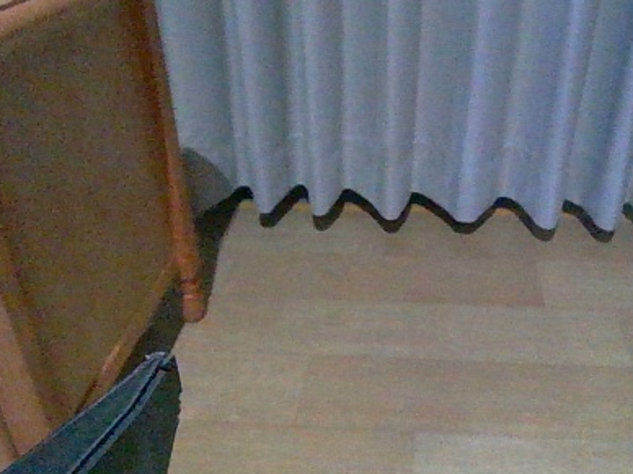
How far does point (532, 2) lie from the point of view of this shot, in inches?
Around 36.0in.
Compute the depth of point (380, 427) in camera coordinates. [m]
I'd say 0.786m.
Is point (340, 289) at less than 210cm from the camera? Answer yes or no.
yes
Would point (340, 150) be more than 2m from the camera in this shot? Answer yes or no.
no
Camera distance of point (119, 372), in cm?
78.1cm.
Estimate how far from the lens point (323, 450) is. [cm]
76.3cm from the camera.
